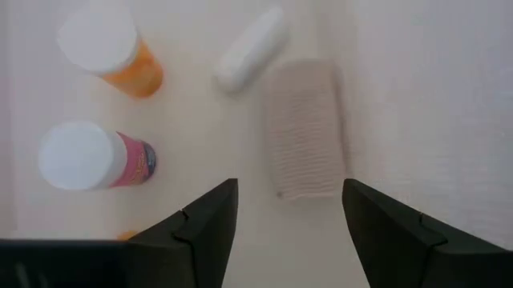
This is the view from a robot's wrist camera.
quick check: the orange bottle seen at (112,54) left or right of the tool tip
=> left
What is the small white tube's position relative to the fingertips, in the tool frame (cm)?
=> 2 centimetres left; 6 centimetres up; 13 centimetres forward
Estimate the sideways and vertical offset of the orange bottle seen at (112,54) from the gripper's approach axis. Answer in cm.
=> 10 centimetres left; 5 centimetres up
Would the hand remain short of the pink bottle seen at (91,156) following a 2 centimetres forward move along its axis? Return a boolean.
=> true
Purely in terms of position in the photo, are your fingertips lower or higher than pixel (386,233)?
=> higher
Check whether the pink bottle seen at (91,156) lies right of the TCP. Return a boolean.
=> false
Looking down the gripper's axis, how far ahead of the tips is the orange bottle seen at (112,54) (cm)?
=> approx. 7 centimetres
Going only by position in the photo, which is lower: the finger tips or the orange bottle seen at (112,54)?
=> the finger tips
